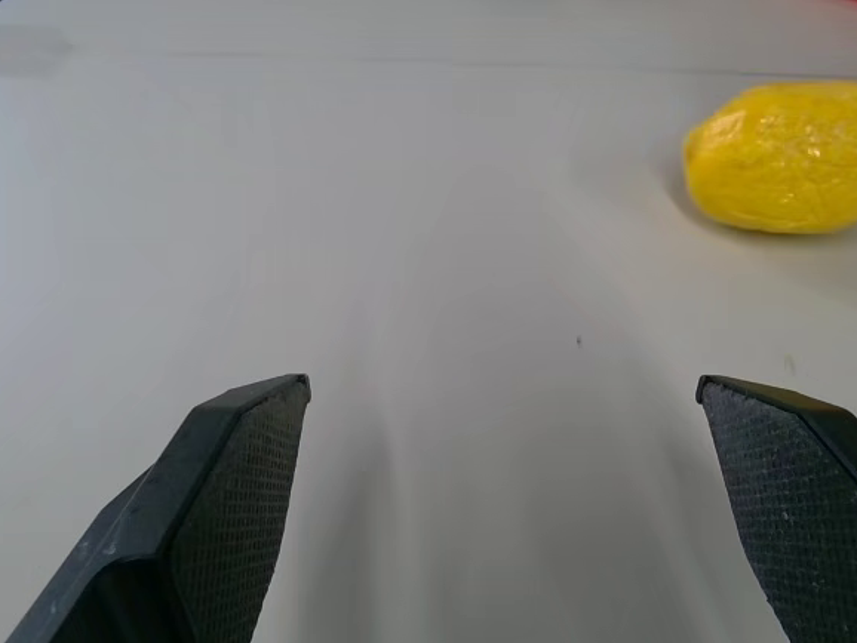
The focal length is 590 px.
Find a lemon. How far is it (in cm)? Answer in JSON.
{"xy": [804, 154], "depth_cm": 18.4}
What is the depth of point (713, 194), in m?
0.201
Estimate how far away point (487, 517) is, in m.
0.133
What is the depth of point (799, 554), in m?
0.073
